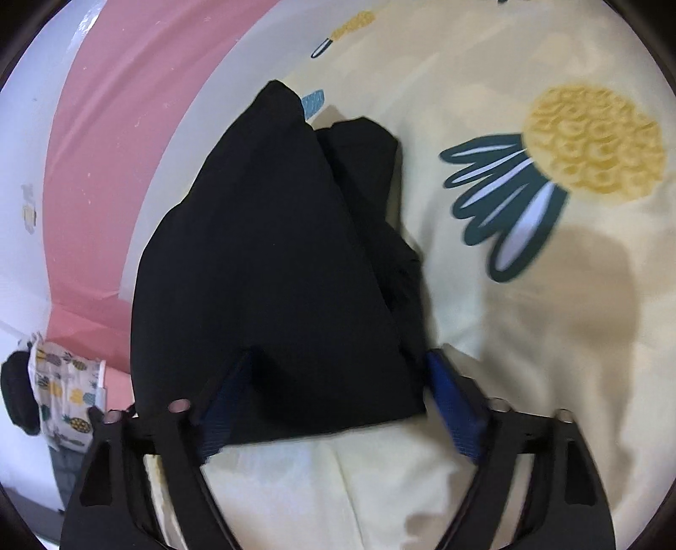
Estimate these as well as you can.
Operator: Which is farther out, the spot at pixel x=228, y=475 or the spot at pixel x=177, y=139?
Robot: the spot at pixel x=177, y=139
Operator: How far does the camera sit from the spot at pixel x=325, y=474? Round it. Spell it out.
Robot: thirteen centimetres
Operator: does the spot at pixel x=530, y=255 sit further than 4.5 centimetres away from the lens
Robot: yep
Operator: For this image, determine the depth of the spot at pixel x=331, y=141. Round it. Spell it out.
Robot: fifteen centimetres
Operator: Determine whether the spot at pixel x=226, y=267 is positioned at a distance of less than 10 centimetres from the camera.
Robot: nope
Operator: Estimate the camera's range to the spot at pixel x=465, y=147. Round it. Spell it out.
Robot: thirteen centimetres
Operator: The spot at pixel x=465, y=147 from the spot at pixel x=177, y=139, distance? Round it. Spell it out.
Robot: sixty-eight centimetres
